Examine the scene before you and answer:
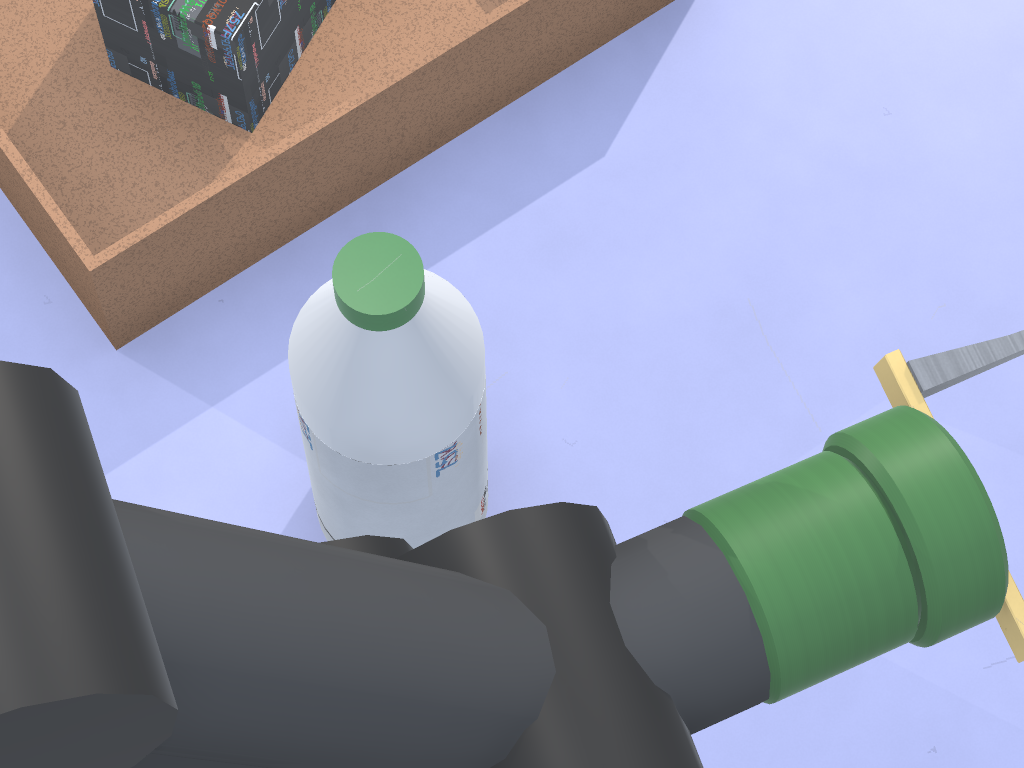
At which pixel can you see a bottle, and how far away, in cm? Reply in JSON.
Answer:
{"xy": [391, 396], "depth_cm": 91.4}

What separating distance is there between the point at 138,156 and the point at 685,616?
384 millimetres

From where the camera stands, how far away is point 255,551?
76.0 cm

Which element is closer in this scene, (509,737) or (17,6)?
(509,737)

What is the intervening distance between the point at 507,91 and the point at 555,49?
27 millimetres

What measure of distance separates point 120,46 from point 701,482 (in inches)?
11.87

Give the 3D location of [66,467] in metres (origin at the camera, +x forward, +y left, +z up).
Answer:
(0.700, 0.115, -0.022)

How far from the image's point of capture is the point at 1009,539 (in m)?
1.07

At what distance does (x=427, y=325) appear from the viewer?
90.6 cm

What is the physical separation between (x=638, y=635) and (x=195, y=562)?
0.582 ft

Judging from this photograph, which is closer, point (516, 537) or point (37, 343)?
point (516, 537)

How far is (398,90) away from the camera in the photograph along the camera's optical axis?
107.0cm

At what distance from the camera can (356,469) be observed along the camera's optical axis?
3.135 feet

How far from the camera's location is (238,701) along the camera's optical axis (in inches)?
29.32

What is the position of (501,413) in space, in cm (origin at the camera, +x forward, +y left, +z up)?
(109.0, 0.4, -1.2)

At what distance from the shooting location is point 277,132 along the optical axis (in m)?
1.14

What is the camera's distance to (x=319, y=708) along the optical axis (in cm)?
76.7

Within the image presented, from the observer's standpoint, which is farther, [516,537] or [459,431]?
[459,431]
